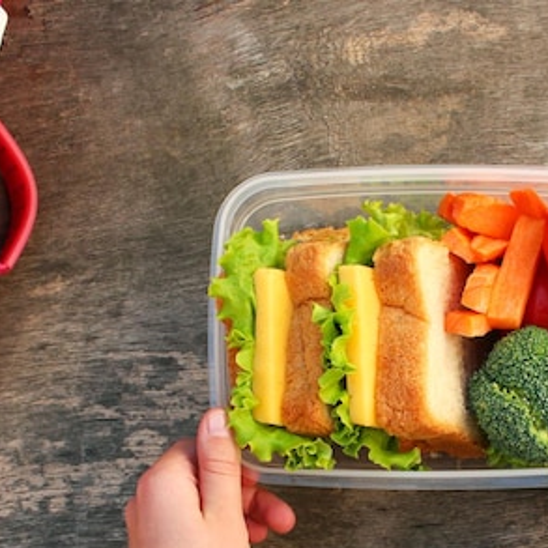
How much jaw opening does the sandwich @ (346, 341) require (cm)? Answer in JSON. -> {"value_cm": 11.9}
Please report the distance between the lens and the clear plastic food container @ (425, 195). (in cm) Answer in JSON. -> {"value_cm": 60.6}
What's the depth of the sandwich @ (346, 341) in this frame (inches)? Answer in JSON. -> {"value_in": 21.7}
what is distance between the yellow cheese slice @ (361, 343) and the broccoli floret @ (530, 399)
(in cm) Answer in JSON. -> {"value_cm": 7.3}
